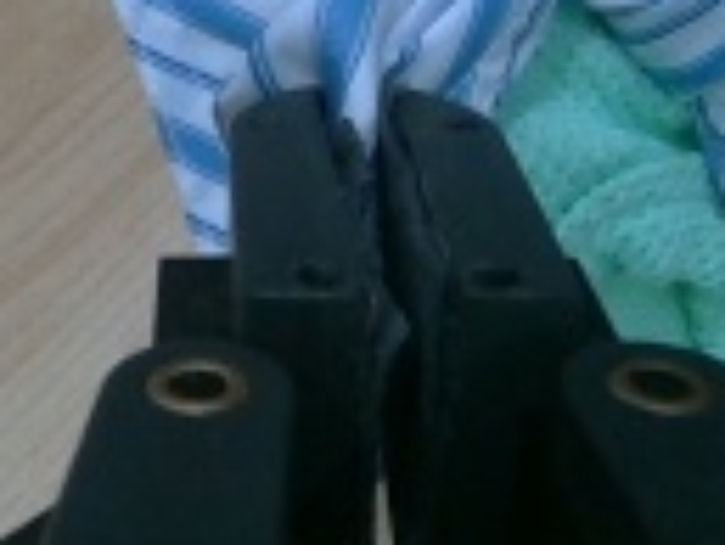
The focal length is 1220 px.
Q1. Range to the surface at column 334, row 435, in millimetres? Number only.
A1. 80

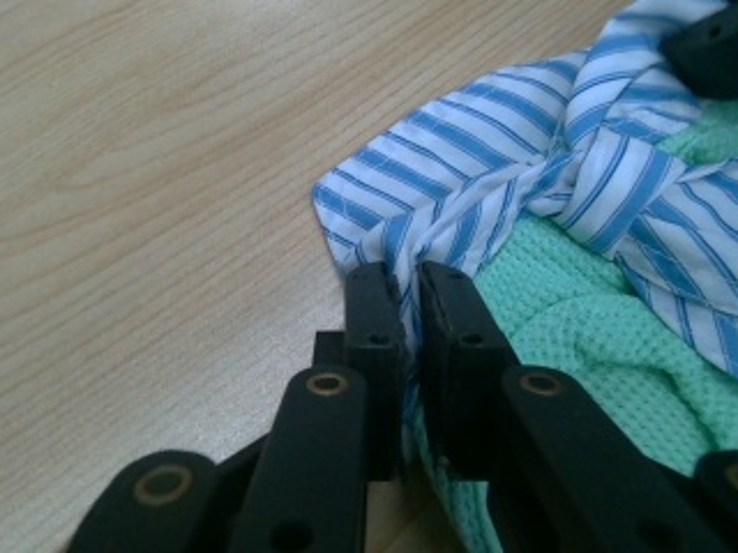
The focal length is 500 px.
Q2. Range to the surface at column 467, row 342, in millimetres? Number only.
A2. 75

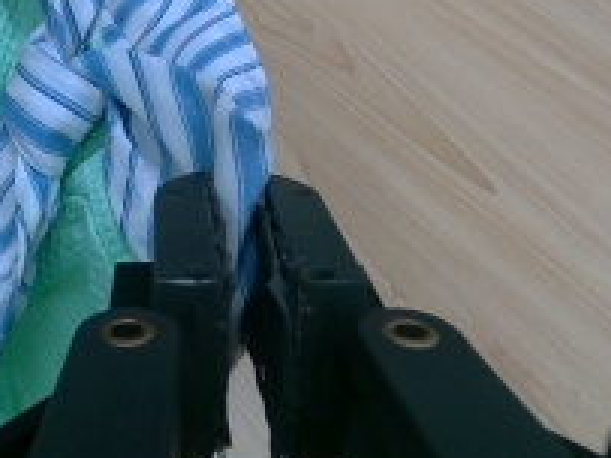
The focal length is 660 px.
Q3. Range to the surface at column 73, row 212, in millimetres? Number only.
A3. 102

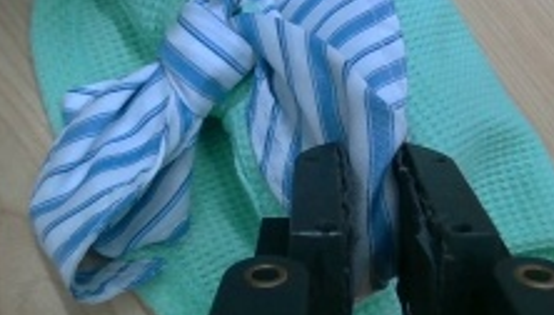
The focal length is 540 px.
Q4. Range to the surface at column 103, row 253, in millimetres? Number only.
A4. 115

